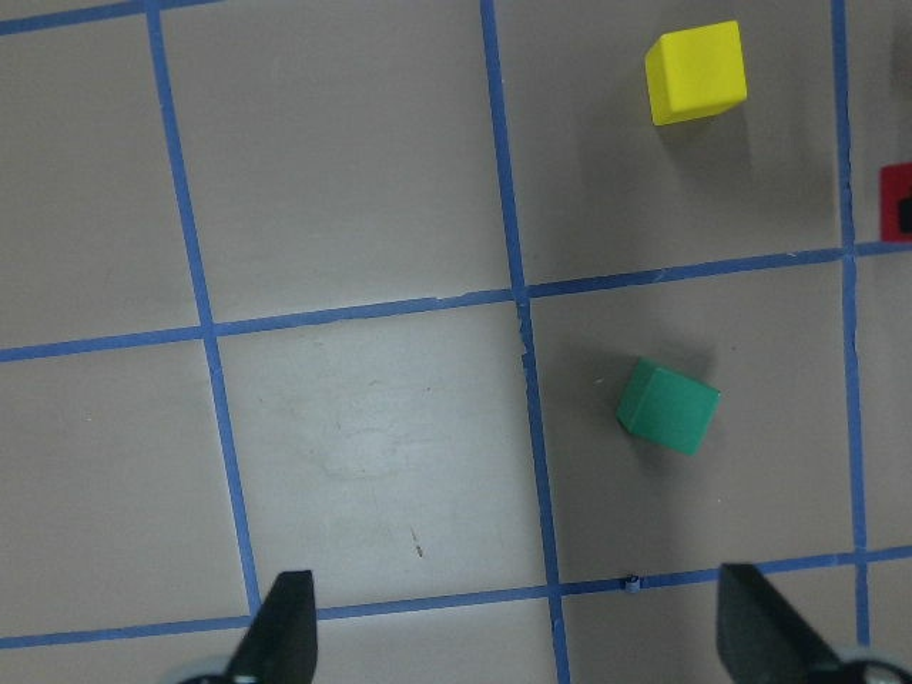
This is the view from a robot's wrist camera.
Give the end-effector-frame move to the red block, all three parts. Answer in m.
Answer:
0.247 right, then 0.124 up, then 0.256 forward
